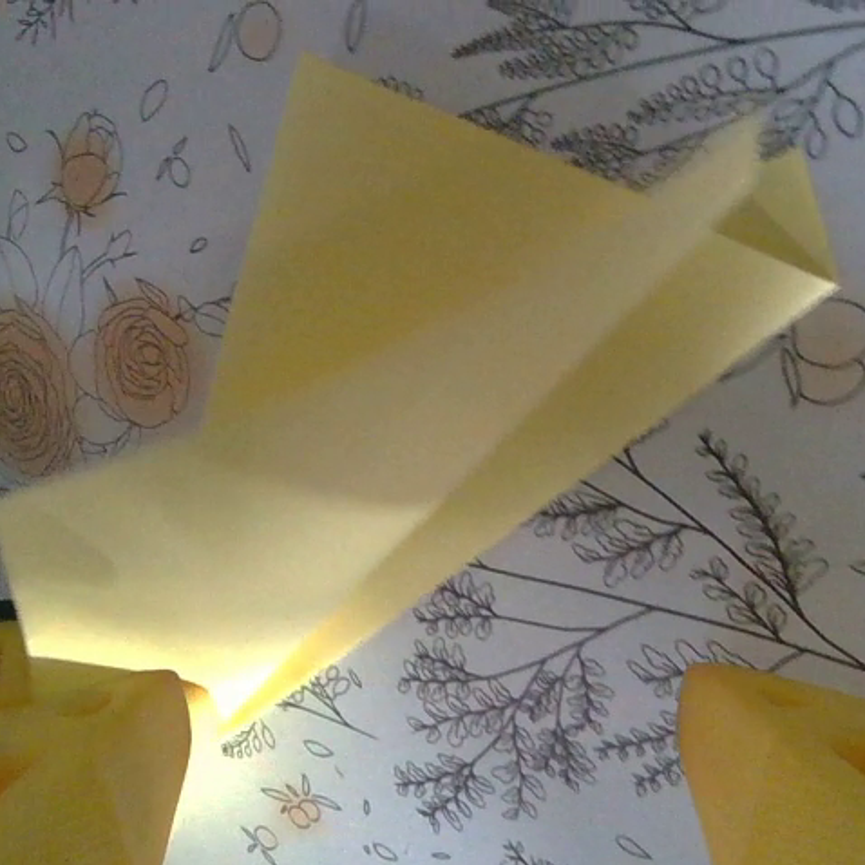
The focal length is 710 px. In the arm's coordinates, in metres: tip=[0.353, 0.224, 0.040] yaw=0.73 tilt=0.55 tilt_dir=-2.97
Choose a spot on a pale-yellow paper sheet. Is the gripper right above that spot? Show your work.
Pale-yellow paper sheet: at (465, 315)
Going straight down, the gripper lands at: (506, 625)
Offset right in the image ~ -0.004 m
Offset up in the image ~ 0.051 m
Image right, in the arm's axes = (cos(yaw), sin(yaw)) = (cos(0.73), sin(0.73)) = (0.745, 0.667)
Image up, in the arm's axes = (-sin(yaw), cos(yaw)) = (-0.667, 0.745)
Move = offset right * image right + offset up * image up = -0.004 * (0.745, 0.667) + 0.051 * (-0.667, 0.745) = (-0.037, 0.035) m
Target = tip + move = (0.353, 0.224) + (-0.037, 0.035) = (0.316, 0.259) m
Length of the move = sqrt((-0.037)**2 + 0.035**2) = 0.051 m
Lined up (within 0.02 m)? 0.051 >= 0.02, so no
